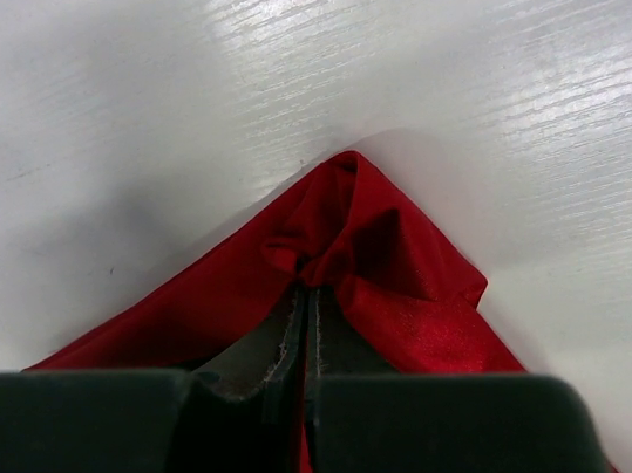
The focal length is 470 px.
Q: What is the distance between the camera and pixel column 543, row 184?
A: Around 12.5 cm.
Q: Looking at this photo, what's the depth of pixel column 626, row 199?
A: Around 12.3 cm.
Q: Give the depth of pixel column 545, row 258 relative to the camera.
A: Around 13.7 cm.
Q: As seen in the photo, which lies farther from the camera: pixel column 285, row 118 or pixel column 161, row 282?
A: Pixel column 161, row 282.
